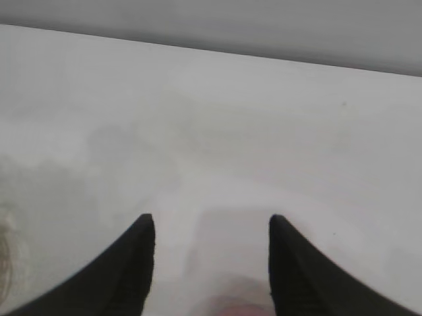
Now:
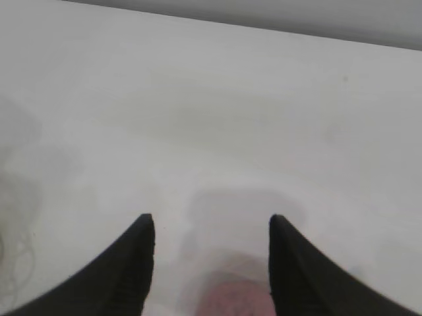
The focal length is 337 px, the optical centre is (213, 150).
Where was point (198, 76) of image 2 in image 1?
[204, 103]
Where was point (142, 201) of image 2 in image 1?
hidden
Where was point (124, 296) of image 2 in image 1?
on the gripper
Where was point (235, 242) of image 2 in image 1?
[239, 266]
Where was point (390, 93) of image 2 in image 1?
[390, 119]
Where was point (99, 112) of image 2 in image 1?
[109, 137]
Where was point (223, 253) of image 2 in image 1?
[228, 277]
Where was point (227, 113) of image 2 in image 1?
[231, 138]
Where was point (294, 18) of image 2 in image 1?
[296, 47]
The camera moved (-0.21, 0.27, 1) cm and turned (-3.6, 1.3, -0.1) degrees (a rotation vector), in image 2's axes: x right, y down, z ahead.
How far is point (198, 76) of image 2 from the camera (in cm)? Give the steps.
Match in image 1: (204, 103)
Lens distortion: small
Corrected for the turn = (204, 103) rotated by (3.6, -1.3, 0.1) degrees = (196, 81)
Parallax in y = 81 - 76 = 5 px, too small to triangulate
Depth ≈ 31.7 cm
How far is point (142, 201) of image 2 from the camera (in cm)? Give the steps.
Match in image 1: hidden, so can't triangulate
Depth ≈ 28.7 cm
